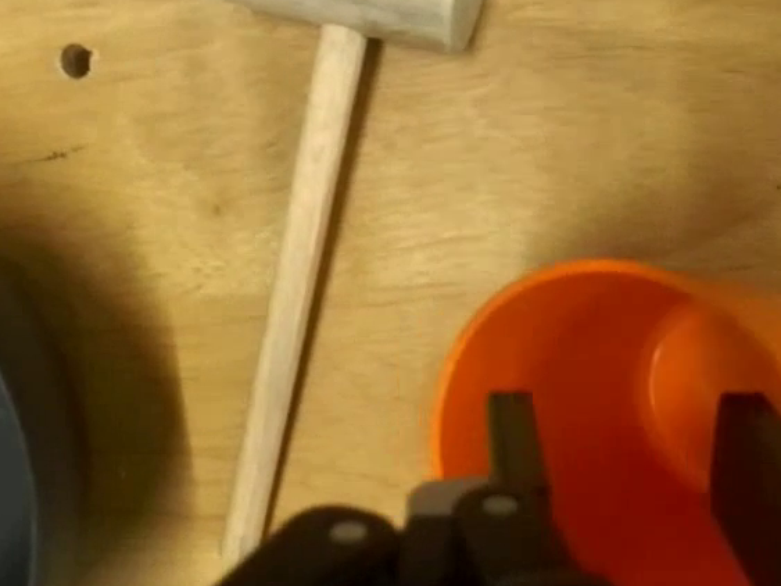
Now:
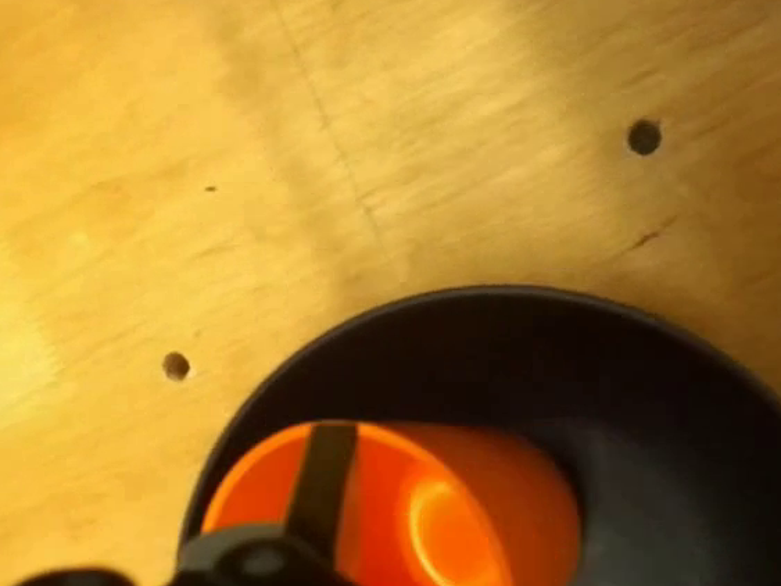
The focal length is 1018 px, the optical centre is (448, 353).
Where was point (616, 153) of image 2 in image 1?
[50, 67]
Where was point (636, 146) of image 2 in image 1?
[67, 67]
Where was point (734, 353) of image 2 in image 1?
[102, 285]
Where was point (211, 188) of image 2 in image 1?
out of view
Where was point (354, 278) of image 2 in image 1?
out of view
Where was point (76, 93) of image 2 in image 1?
out of view
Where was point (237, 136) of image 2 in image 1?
out of view
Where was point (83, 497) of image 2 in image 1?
out of view
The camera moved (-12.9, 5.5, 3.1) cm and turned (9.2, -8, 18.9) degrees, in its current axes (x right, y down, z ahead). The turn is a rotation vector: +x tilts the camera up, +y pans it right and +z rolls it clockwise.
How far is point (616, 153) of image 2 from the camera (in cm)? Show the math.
In image 1: (50, 67)
Lens distortion: small
With the camera's turn undone = (50, 67) rotated by (-9.2, 8, -18.9) degrees = (171, 354)
Shift in x = 171 - 616 = -445 px
Pixels from centre = 171 - 448 = -277 px
Depth = (focal length * move right - pixels from centre * move ahead) / shift = (1018 * (-12.9) - (-277) * 3.1) / (-445) = (-13132.2 - (-858.7)) / (-445) = -12273.5 / (-445) = 27.6 cm
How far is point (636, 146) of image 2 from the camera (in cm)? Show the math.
In image 1: (67, 67)
Lens distortion: small
With the camera's turn undone = (67, 67) rotated by (-9.2, 8, -18.9) degrees = (186, 349)
Shift in x = 186 - 636 = -450 px
Pixels from centre = 186 - 448 = -262 px
Depth = (focal length * move right - pixels from centre * move ahead) / shift = (1018 * (-12.9) - (-262) * 3.1) / (-450) = (-13132.2 - (-812.2)) / (-450) = -12320 / (-450) = 27.4 cm
